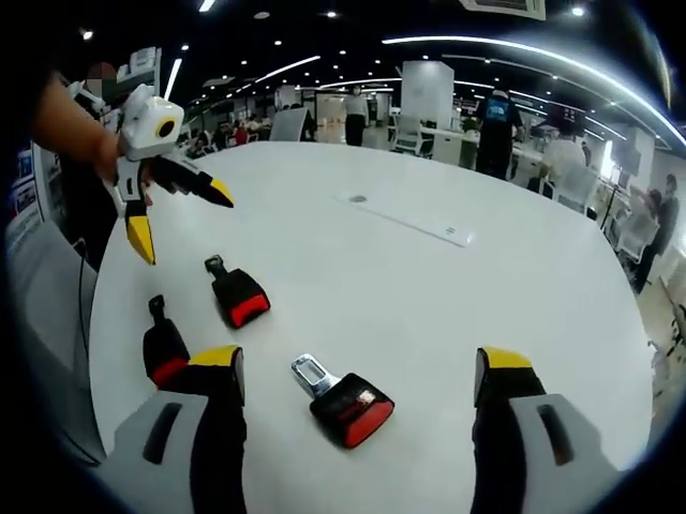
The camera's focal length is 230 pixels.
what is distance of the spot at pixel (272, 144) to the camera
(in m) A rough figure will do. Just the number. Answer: 1.52
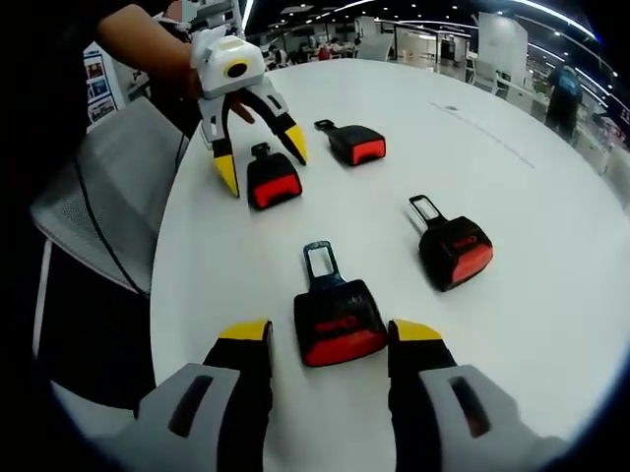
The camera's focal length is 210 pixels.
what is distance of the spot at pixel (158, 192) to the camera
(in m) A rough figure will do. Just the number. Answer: 0.35
